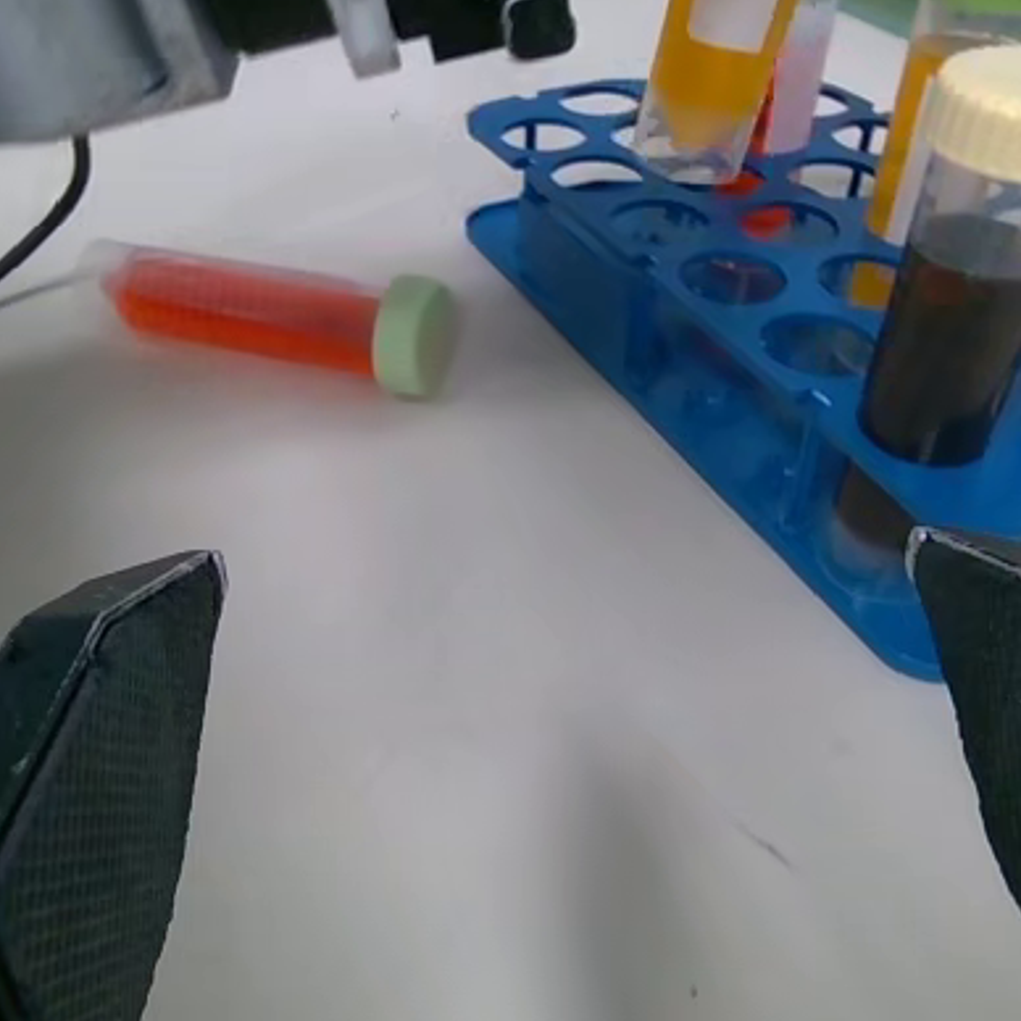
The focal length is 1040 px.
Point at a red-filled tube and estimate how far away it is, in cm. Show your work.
Position in the image: (272, 314)
Opposite edges: (116, 309), (451, 341)
Apparent size = √((451 - 116)² + (341 - 309)²) = 337 px
Physical size ≈ 10.2 cm
Depth = focal length × physical size / apparent size = 1040 × 10.2 / 337 = 31.5 cm
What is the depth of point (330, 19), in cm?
20.3
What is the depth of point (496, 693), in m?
0.215
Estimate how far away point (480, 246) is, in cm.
35.6
